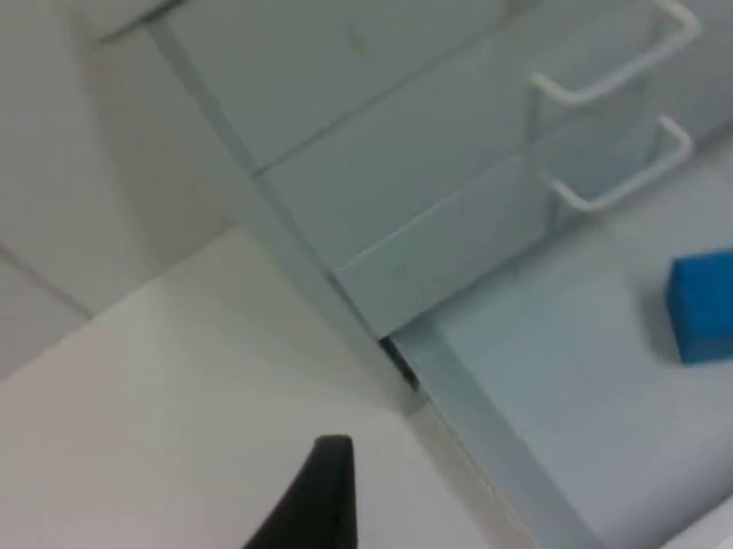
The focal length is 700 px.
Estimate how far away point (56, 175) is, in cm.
54.3
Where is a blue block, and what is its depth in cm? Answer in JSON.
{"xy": [700, 308], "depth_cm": 39.2}
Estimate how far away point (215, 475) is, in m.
0.519
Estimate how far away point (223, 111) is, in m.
0.257
